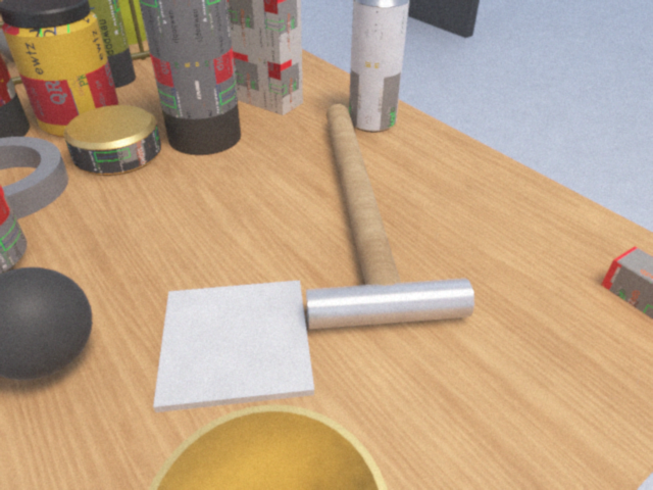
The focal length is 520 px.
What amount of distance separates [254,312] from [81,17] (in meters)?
0.346

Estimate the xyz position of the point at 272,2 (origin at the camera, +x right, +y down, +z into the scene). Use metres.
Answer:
(-0.053, -0.240, 0.515)

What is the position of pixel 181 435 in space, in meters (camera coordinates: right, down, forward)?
(-0.082, 0.107, 0.293)

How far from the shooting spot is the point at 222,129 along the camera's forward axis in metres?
0.515

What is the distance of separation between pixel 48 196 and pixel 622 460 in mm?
468

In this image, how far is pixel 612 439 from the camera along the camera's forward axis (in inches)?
11.56

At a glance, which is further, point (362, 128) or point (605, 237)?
point (362, 128)

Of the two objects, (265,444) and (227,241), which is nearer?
(265,444)

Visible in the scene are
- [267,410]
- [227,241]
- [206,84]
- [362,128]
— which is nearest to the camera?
[267,410]

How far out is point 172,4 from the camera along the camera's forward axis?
1.411 feet

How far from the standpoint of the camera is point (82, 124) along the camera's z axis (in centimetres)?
49.8

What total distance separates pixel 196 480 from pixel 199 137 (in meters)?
0.363

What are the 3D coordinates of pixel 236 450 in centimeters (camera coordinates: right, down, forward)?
(-3.9, 8.9, 22.6)

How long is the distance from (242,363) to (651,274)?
0.283m

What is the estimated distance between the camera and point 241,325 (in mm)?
347

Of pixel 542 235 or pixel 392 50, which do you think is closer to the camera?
pixel 542 235

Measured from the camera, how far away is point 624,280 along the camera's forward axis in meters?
0.369

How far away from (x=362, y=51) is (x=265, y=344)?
315 mm

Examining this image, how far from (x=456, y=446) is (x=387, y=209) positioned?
221mm

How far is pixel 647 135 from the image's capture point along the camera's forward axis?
2.198 metres

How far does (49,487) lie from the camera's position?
0.886 ft

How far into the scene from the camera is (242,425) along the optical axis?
21.5 centimetres

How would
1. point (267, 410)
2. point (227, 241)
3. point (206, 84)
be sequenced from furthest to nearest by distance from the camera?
point (206, 84) > point (227, 241) > point (267, 410)
